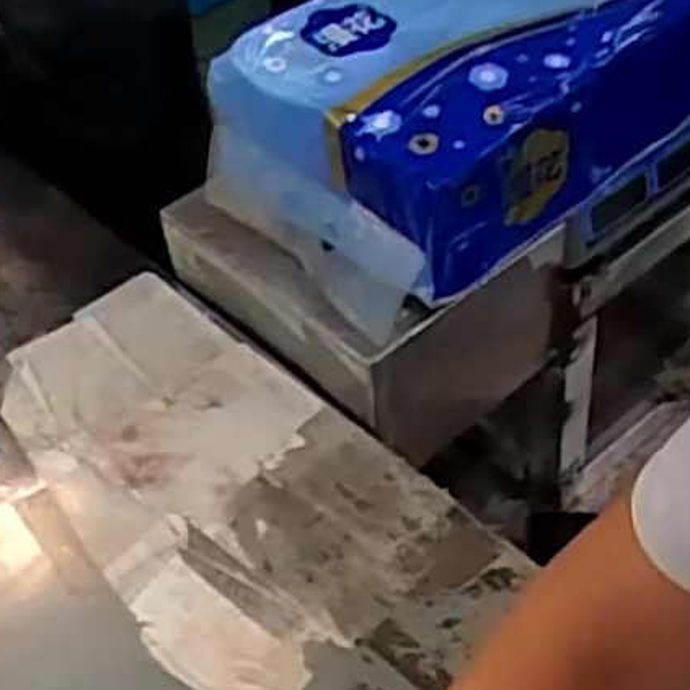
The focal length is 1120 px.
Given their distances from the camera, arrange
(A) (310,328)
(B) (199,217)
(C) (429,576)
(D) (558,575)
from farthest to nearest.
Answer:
(B) (199,217)
(A) (310,328)
(C) (429,576)
(D) (558,575)

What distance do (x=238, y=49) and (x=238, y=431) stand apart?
262 mm

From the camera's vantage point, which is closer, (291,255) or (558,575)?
(558,575)

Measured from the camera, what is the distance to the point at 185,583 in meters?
0.718

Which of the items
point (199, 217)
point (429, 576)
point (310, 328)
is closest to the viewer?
point (429, 576)

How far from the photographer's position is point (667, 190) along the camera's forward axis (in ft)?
3.122

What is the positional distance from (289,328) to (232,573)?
195 millimetres

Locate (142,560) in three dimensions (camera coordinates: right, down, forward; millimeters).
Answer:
(-133, 142, 735)

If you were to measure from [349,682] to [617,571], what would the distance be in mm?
296

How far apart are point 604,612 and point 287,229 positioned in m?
0.458

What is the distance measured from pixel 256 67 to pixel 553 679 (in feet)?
1.601

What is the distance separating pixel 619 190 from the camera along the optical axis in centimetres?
90.2

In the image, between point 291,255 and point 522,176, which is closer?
point 522,176

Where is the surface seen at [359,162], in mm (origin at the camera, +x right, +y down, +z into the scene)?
(10, -112, 699)

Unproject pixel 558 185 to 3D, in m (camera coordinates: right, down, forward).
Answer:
(0.149, -0.110, 0.779)

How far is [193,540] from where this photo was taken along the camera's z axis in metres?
0.740

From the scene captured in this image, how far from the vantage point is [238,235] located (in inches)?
33.64

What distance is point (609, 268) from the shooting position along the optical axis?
2.986ft

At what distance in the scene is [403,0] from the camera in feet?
2.646

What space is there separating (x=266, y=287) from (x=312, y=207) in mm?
96

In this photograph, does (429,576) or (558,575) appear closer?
(558,575)

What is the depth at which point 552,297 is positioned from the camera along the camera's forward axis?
92.1 cm

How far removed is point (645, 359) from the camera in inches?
50.99
